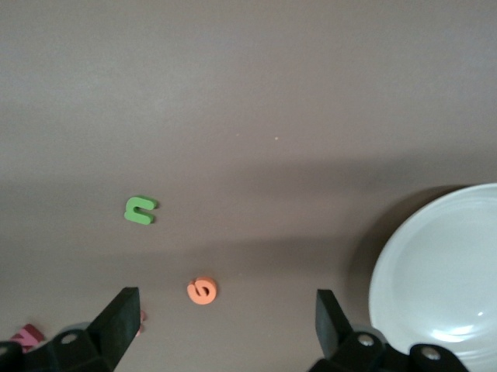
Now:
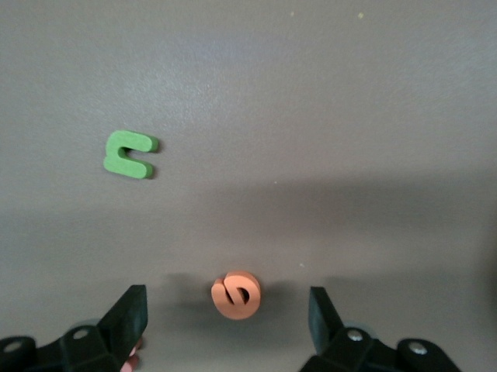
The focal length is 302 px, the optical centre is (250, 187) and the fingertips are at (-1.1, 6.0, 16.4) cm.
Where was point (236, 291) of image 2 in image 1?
[202, 289]
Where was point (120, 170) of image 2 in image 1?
[134, 220]
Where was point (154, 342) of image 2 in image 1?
[152, 316]
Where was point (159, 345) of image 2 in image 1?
[155, 318]
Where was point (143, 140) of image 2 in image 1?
[148, 203]
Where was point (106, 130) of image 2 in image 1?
[125, 194]
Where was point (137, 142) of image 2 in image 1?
[145, 205]
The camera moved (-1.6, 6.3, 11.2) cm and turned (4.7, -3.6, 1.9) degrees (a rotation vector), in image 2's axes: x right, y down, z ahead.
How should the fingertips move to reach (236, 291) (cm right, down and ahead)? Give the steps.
Same point in image 1: (202, 289)
Lens distortion: small
Corrected for the turn = (202, 289) rotated by (-4.7, 3.6, -1.9) degrees = (224, 318)
Shift in y = 318 - 291 = 27 px
Pixels from centre = 318 - 187 = 131 px
Depth = (focal length * move down - pixels from centre * move ahead) / shift = (302 * 6.3 - 131 * 11.2) / 27 = (1902.6 - 1467.2) / 27 = 435.4 / 27 = 16.1 cm
Right of the camera = (x - centre x) * depth / focal length = (236 - 250) * 16.1 / 302 = -0.7 cm
Down from the camera = (y - centre y) * depth / focal length = (291 - 187) * 16.1 / 302 = 5.5 cm
From the fingertips = (right, down, depth) - fingertips = (-0.7, 5.5, 16.1) - (-1.1, 6.0, 16.4) = (0.4, -0.5, -0.3) cm
Would the fingertips close on that exact spot? yes
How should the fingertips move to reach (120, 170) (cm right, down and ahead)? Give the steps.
Same point in image 1: (134, 220)
Lens distortion: small
Corrected for the turn = (134, 220) rotated by (-4.7, 3.6, -1.9) degrees = (156, 248)
Shift in y = 248 - 170 = 78 px
Pixels from centre = 248 - 187 = 61 px
Depth = (focal length * move down - pixels from centre * move ahead) / shift = (302 * 6.3 - 61 * 11.2) / 78 = (1902.6 - 683.2) / 78 = 1219.4 / 78 = 15.6 cm
Right of the camera = (x - centre x) * depth / focal length = (120 - 250) * 15.6 / 302 = -6.7 cm
Down from the camera = (y - centre y) * depth / focal length = (170 - 187) * 15.6 / 302 = -0.9 cm
From the fingertips = (right, down, depth) - fingertips = (-6.7, -0.9, 15.6) - (-1.1, 6.0, 16.4) = (-5.6, -6.9, -0.8) cm
Would the fingertips close on that exact spot? no
